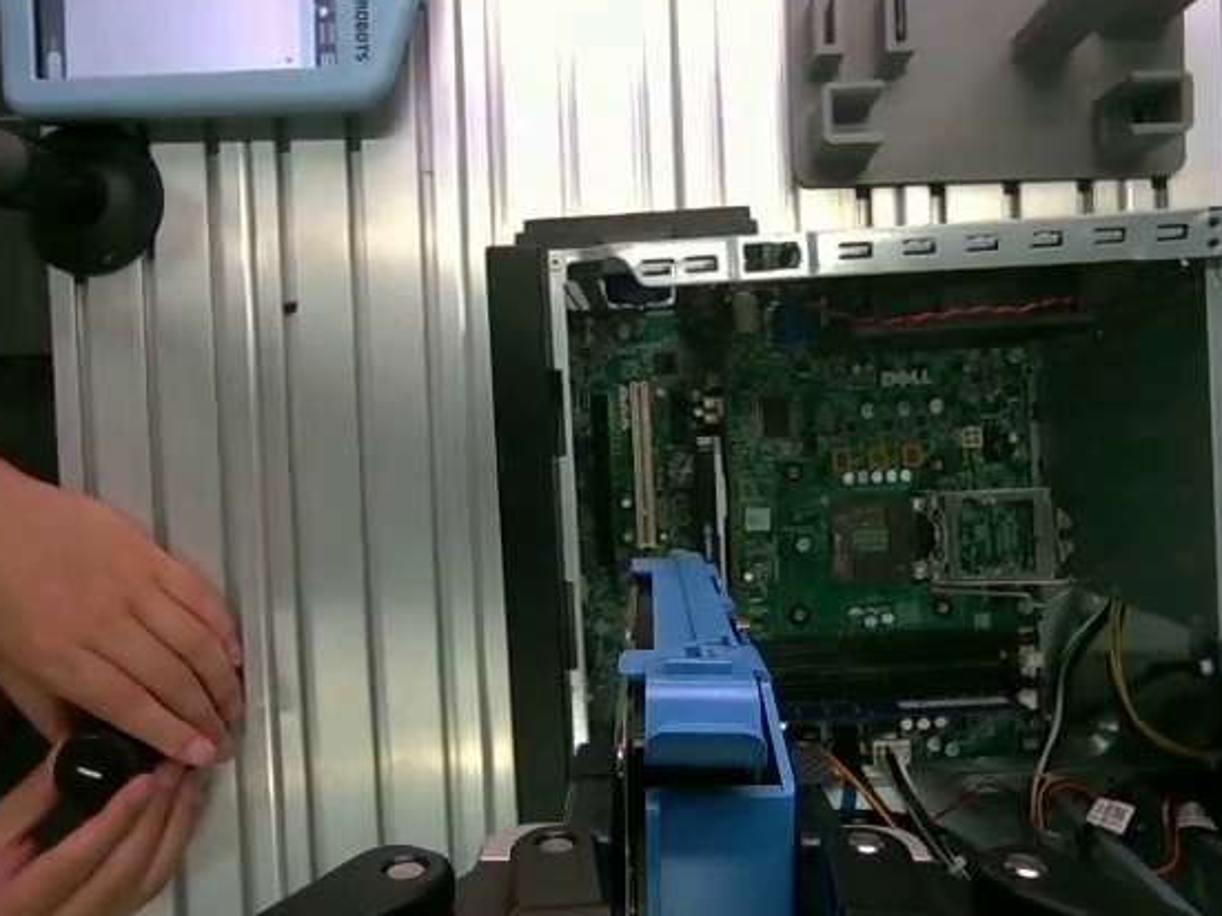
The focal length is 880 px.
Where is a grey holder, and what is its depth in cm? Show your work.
Position in the image: (976, 43)
Endpoints: (790, 45), (1183, 45)
Size in the image = 1183 − 790 = 393 px
True size ≈ 20.8 cm
Depth = focal length × true size ÷ size in the image = 880 × 20.8 ÷ 393 = 46.6 cm
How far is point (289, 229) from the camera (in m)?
0.494
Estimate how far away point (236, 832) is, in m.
0.494
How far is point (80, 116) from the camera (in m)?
0.460
